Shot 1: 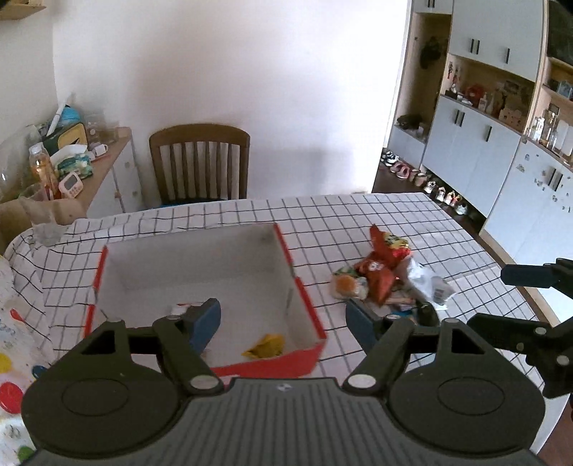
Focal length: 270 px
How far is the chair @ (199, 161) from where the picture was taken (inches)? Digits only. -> 43.1
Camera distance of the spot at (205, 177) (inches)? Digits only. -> 44.7
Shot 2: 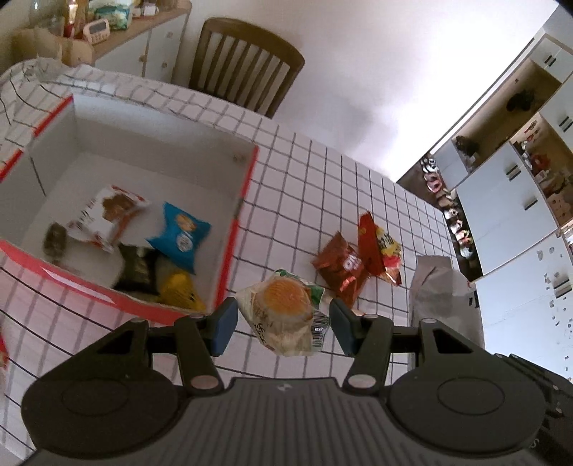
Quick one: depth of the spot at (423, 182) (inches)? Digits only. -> 92.2
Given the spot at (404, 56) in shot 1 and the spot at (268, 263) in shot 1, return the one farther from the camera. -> spot at (404, 56) in shot 1
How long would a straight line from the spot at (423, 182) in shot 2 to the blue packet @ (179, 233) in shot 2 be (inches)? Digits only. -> 102.6
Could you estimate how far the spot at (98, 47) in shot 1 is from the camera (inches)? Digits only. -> 25.7
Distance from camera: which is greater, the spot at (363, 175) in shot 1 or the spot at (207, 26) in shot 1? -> spot at (363, 175) in shot 1
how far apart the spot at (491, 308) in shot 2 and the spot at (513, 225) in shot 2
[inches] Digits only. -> 26.0
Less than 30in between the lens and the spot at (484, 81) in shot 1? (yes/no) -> no
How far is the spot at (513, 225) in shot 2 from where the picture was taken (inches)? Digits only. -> 59.2
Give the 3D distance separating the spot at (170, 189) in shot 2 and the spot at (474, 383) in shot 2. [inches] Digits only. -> 14.5
